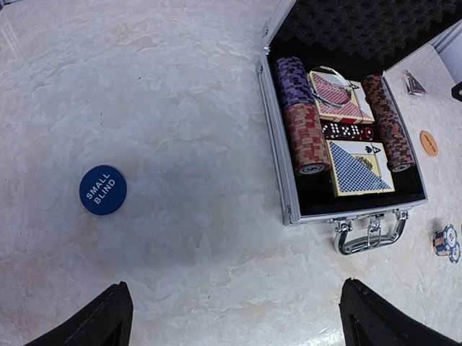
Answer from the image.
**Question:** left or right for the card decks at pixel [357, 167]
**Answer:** right

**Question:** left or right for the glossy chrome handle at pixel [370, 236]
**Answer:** right

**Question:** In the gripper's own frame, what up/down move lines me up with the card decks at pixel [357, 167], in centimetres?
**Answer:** down: 2.2

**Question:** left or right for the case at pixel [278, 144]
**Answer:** right

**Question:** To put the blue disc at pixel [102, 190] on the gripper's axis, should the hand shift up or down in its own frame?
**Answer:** down

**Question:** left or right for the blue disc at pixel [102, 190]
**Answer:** left

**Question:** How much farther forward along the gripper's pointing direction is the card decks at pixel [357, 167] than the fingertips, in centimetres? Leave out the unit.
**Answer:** 17.5

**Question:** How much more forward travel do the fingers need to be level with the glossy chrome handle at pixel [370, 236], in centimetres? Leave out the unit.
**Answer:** 12.8

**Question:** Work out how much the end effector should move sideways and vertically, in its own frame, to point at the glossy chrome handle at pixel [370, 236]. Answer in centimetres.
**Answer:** right: 15.2; down: 8.4

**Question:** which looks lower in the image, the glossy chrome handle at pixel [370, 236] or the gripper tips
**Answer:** the gripper tips

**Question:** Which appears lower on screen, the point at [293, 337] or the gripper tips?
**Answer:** the point at [293, 337]

